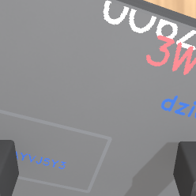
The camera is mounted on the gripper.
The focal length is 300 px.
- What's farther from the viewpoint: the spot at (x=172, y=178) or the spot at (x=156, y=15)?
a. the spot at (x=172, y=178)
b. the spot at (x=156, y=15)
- a
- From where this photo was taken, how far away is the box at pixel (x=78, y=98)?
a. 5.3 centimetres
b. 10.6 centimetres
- b
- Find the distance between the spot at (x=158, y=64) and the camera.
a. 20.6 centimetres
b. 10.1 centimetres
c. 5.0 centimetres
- b
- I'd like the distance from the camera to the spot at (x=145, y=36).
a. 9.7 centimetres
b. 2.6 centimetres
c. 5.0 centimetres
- a
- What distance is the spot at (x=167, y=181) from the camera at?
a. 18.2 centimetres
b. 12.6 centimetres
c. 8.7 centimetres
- b
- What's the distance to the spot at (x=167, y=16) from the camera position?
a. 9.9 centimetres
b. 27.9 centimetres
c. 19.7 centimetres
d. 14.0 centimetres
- a
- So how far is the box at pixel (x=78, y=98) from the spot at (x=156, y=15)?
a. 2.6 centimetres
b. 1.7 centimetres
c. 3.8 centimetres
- c
